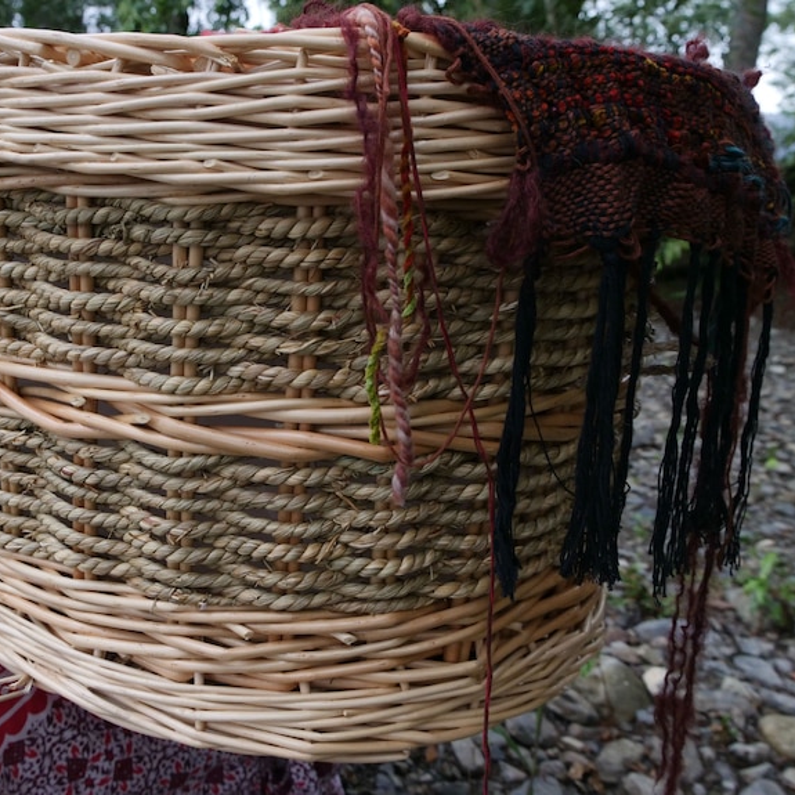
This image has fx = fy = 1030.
Q1. Camera distance of the point at 559,367? Tell me briefly.
A1. Approximately 63.3 centimeters.

Q2. Could you tell me how far apart the dark tassel fringe at 600,437 and the point at 134,448 really are? Tell me briefly.
A2. Somewhere around 27.5 centimeters.

Q3. Using depth, how far is the point at 250,275 from the point at 559,367? Tell me briefly.
A3. Somewhere around 20.2 centimeters.

Q4. Report the depth value at the point at 309,198. Tell me briefly.
A4. About 56.3 centimeters.

Q5. Are the camera and the dark tassel fringe at 600,437 more than 46 centimeters apart? Write 1 for yes and 0 for no.
A5. 1

Q6. Estimate the camera's range to the point at 250,275. Tell me briefly.
A6. Around 58.3 centimeters.

Q7. How far from the camera would you say the point at 134,448 is? Tell me briefly.
A7. Estimated at 62.8 centimeters.

